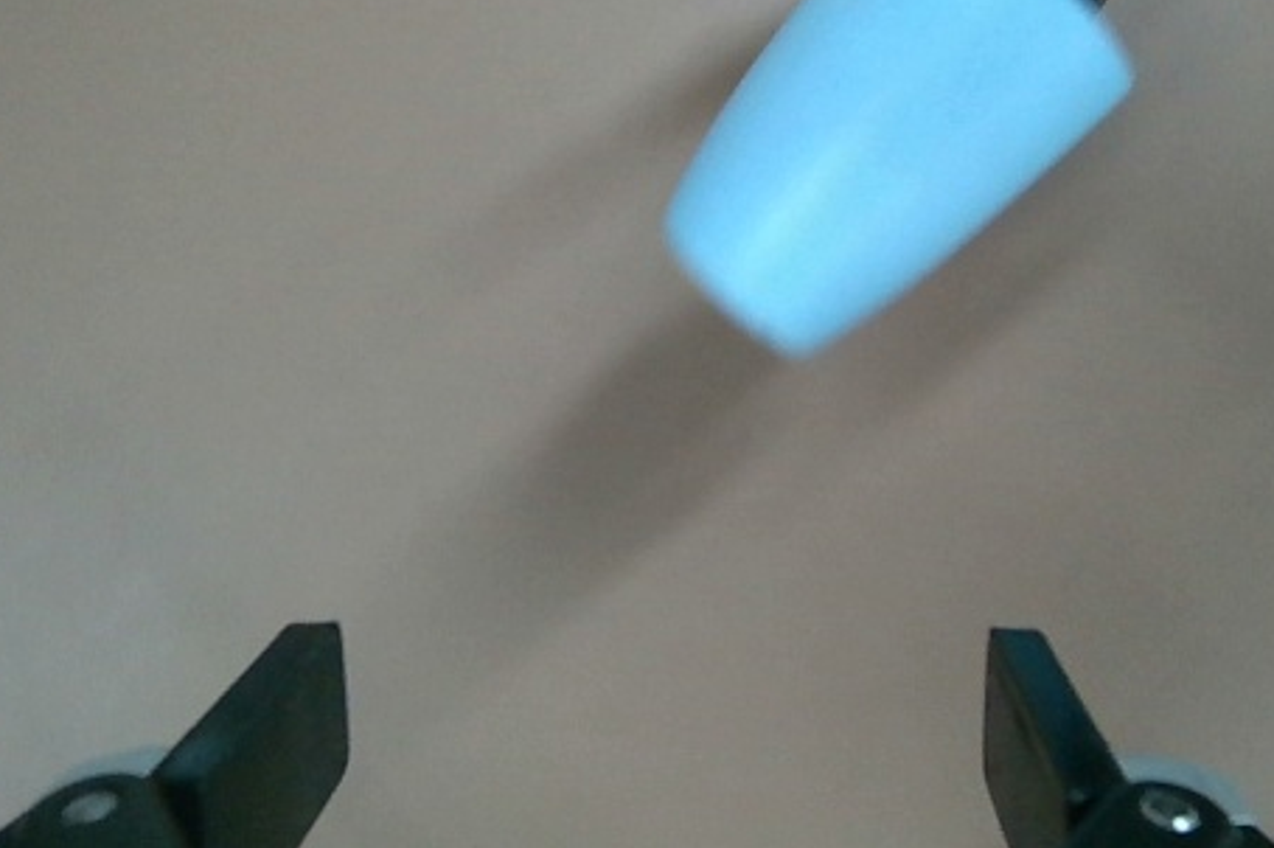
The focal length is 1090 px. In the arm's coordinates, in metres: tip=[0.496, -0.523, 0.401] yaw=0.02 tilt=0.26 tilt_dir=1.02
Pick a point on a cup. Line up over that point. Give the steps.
Cup: at (899, 113)
Spot straight below the gripper: (605, 503)
Error right in the image ≈ 0.067 m
Error up in the image ≈ 0.118 m
Image right, in the arm's axes = (cos(yaw), sin(yaw)) = (cos(0.02), sin(0.02)) = (1.000, 0.020)
Image up, in the arm's axes = (-sin(yaw), cos(yaw)) = (-0.020, 1.000)
Move = error right × image right + error up × image up = 0.067 × (1.000, 0.020) + 0.118 × (-0.020, 1.000) = (0.065, 0.119) m
New position = tip + move = (0.496, -0.523) + (0.065, 0.119) = (0.561, -0.404) m
Length of the move = √(0.065² + 0.119²) = 0.136 m
Lined up already (within 0.02 m)? 0.136 ≥ 0.02, so no
